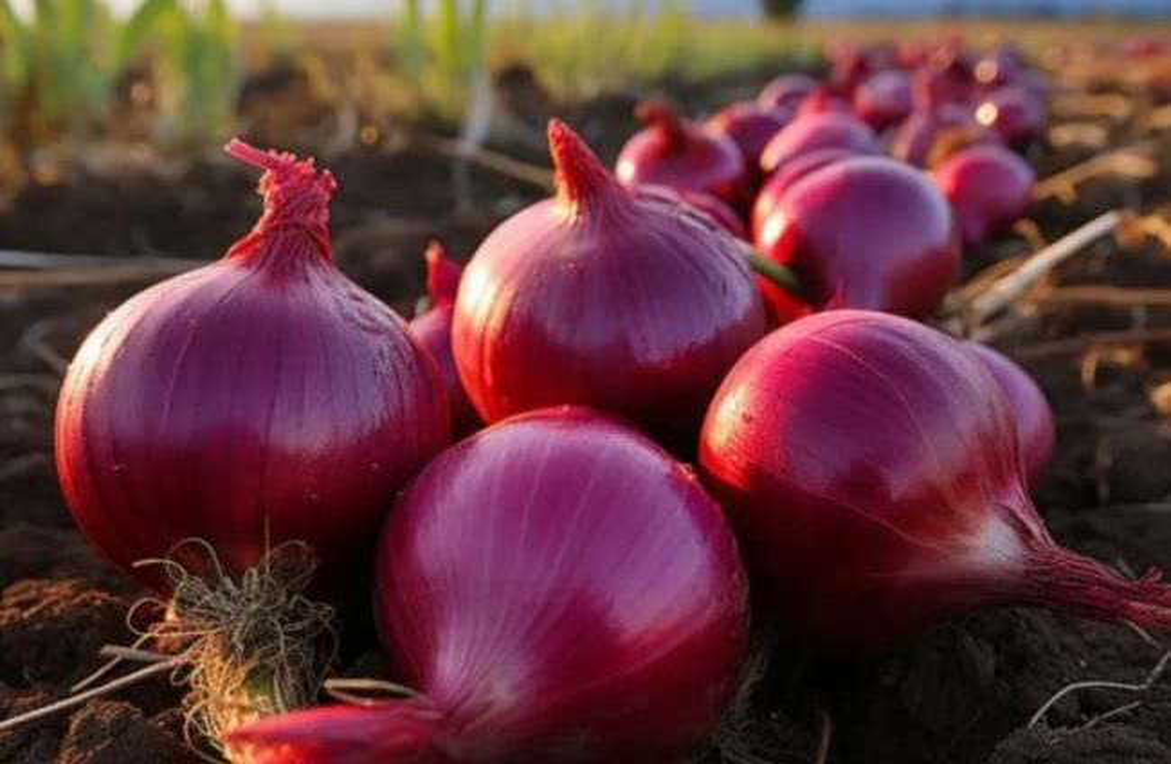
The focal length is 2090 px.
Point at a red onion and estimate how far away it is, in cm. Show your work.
Pixel: (251, 444)
Edges: (213, 736), (289, 157)
Size in the image = sqrt((289 - 213)**2 + (736 - 157)**2) = 584 px
Actual size ~ 11.8 cm
Depth = focal length * actual size / size in the image = 2090 * 11.8 / 584 = 42.2 cm
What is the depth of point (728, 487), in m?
0.438
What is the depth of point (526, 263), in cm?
46.9
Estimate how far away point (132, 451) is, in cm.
41.7
